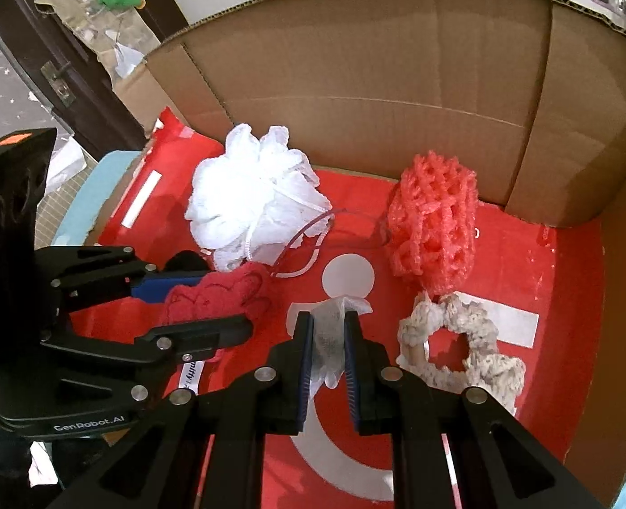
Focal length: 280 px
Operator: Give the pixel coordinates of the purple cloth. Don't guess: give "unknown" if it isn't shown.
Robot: unknown
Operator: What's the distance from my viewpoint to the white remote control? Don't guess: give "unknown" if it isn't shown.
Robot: unknown
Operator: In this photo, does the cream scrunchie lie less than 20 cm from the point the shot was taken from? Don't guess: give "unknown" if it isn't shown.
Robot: Yep
